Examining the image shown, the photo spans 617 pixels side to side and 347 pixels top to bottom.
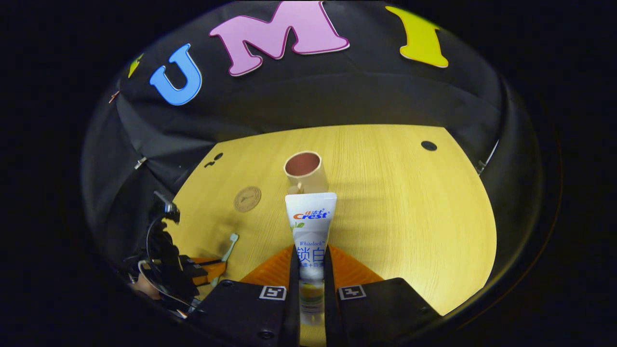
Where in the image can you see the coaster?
(247, 198)

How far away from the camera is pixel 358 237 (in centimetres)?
25.0

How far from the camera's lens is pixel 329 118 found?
1.630 ft

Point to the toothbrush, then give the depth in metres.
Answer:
(227, 250), 0.289 metres

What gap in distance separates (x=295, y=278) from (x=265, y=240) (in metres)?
0.239

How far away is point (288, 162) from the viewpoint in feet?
1.033

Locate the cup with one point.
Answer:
[304,171]

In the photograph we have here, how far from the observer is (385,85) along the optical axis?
329mm

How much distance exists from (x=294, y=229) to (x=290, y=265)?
0.034 m

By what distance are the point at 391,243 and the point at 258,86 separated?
565mm

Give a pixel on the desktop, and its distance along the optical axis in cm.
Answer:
[409, 217], 24.3 cm

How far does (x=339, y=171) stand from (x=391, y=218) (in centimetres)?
18.0

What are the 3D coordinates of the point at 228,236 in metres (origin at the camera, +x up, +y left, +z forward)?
(-0.163, 0.196, 0.319)

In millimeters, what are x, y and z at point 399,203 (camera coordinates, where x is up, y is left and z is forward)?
(-60, -184, 270)

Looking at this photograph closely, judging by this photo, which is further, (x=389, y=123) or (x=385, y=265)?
(x=389, y=123)

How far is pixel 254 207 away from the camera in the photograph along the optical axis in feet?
1.200

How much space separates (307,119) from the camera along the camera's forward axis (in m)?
0.514

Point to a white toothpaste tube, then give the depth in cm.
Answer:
(311,231), 11.6 cm

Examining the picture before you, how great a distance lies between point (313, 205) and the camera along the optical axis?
0.380ft

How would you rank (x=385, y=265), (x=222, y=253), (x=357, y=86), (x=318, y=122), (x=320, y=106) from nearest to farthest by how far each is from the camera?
(x=385, y=265) → (x=222, y=253) → (x=357, y=86) → (x=320, y=106) → (x=318, y=122)

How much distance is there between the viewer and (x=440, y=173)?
0.282 metres

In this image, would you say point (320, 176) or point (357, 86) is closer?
point (320, 176)
